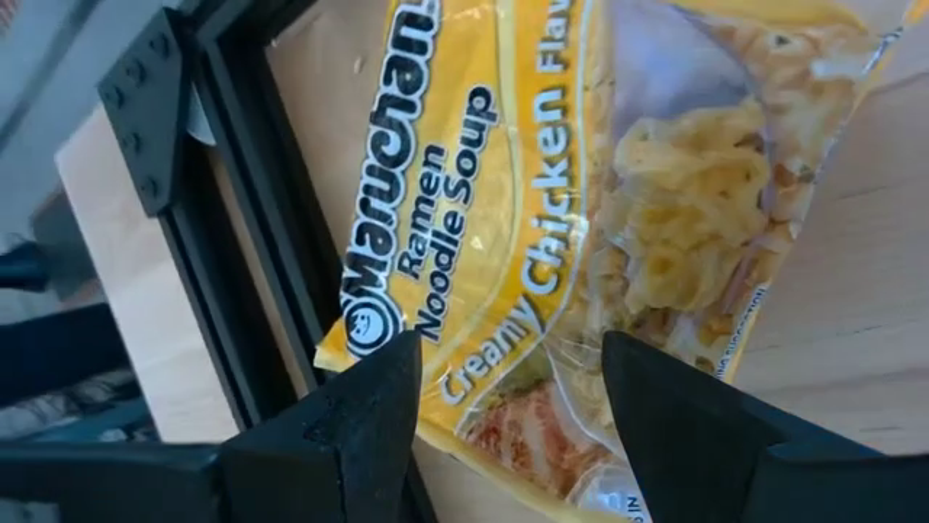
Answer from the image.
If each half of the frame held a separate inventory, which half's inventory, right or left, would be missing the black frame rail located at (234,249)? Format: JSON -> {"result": "right"}
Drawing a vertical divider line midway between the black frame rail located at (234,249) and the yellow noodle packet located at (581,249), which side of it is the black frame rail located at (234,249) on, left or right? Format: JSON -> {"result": "left"}
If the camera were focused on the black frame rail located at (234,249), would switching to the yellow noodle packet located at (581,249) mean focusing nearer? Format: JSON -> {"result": "yes"}
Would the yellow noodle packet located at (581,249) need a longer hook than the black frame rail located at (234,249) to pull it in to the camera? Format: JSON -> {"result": "no"}
